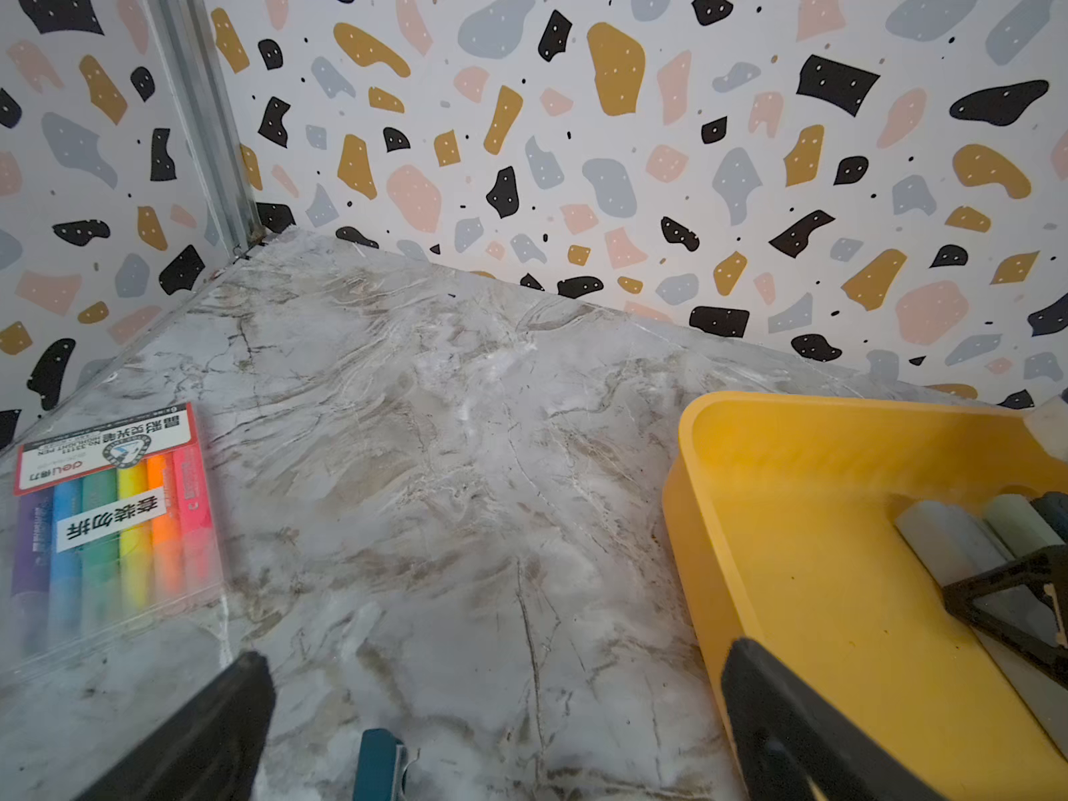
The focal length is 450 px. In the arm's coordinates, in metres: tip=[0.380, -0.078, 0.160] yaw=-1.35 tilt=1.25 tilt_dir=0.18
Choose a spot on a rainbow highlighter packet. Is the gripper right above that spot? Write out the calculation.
Rainbow highlighter packet: at (116, 555)
Spot straight below the gripper: (448, 786)
Gap right in the picture ≈ -0.178 m
Gap up in the picture ≈ 0.087 m
Picture right, in the arm's axes = (cos(yaw), sin(yaw)) = (cos(-1.35), sin(-1.35)) = (0.219, -0.976)
Picture up, in the arm's axes = (-sin(yaw), cos(yaw)) = (0.976, 0.219)
Move = gap right * picture right + gap up * picture up = -0.178 * (0.219, -0.976) + 0.087 * (0.976, 0.219) = (0.046, 0.193) m
Goal = tip + move = (0.380, -0.078) + (0.046, 0.193) = (0.426, 0.115) m
Distance to move = sqrt(0.046^2 + 0.193^2) = 0.198 m
Lined up (within 0.02 m)? 0.198 >= 0.02, so no
